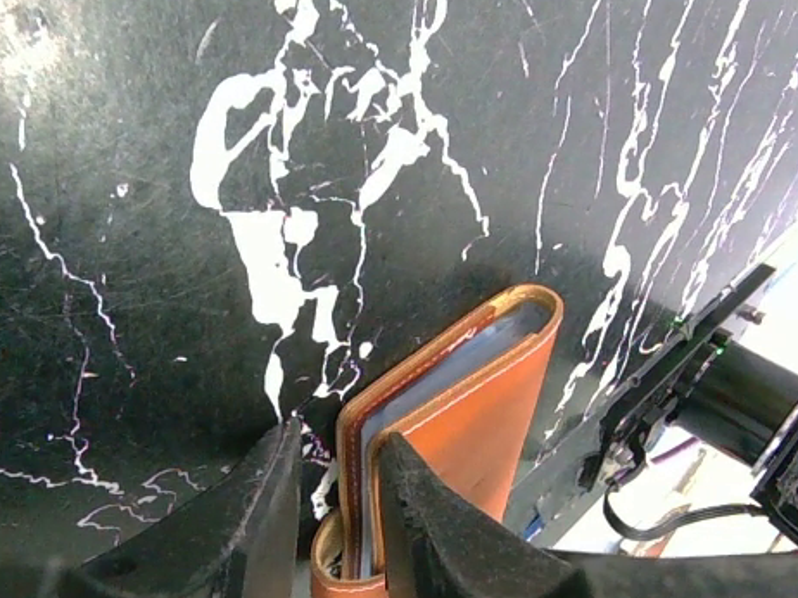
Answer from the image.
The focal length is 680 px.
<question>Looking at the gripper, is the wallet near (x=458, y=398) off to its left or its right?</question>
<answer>right</answer>
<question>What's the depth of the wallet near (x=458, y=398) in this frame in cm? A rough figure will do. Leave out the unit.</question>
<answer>16</answer>
